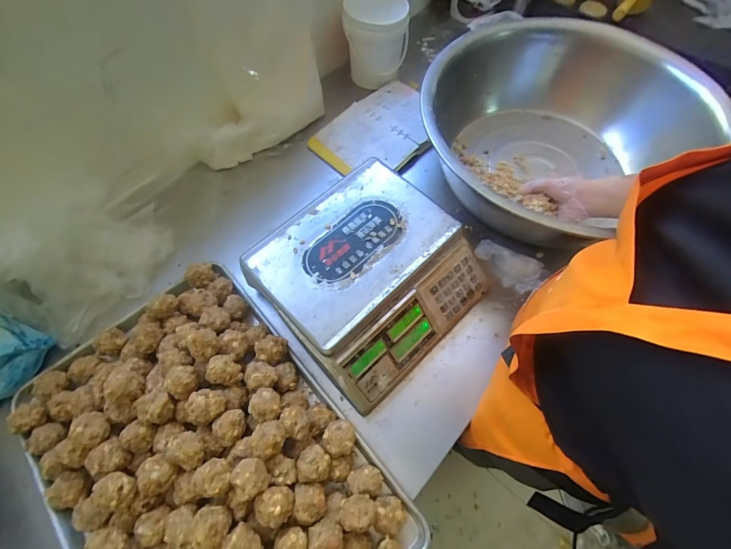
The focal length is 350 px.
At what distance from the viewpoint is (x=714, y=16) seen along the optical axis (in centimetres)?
90.0

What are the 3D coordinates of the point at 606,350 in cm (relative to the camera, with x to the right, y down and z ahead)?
(16.3, 5.1, 23.4)

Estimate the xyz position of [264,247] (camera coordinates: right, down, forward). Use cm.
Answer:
(-16.7, -4.4, 57.0)

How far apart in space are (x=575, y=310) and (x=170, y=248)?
0.711 m

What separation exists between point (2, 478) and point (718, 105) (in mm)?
1325

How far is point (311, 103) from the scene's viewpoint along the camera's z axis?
0.833 metres

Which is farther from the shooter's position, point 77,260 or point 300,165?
point 300,165

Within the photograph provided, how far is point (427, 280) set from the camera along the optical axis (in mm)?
576

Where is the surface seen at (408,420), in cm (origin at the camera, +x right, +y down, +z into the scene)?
(7.2, 24.2, 57.4)

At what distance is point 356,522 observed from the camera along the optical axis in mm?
447

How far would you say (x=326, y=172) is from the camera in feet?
2.631

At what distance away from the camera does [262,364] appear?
21.42 inches

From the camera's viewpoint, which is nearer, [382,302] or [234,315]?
[382,302]

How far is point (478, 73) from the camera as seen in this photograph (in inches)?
29.99

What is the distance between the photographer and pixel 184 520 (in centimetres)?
44.6

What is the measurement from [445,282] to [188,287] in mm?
482

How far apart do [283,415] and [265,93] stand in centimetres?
65.6

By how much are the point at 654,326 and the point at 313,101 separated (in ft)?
2.711

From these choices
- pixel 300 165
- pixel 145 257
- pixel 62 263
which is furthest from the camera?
pixel 300 165

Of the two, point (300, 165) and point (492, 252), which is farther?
point (300, 165)

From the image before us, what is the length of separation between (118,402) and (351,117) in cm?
72.5

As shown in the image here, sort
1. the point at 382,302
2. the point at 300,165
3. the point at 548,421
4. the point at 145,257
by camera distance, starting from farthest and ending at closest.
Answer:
1. the point at 300,165
2. the point at 145,257
3. the point at 382,302
4. the point at 548,421

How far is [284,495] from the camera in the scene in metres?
0.454
